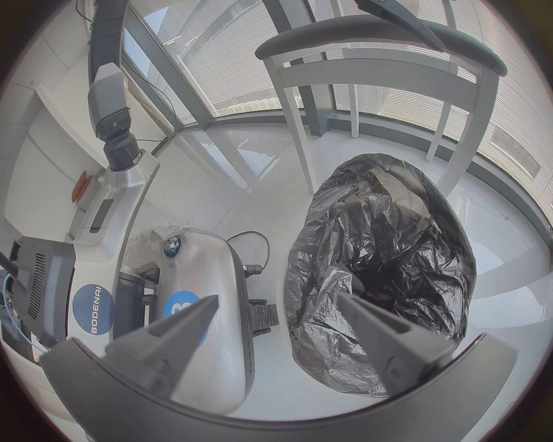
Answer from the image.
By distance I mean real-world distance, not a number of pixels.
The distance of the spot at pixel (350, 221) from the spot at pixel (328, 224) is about 0.03 metres.
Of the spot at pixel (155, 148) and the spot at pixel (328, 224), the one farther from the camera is the spot at pixel (155, 148).
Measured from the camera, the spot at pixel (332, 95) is 0.56 metres away.
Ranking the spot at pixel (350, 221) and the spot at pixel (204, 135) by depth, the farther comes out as the spot at pixel (204, 135).
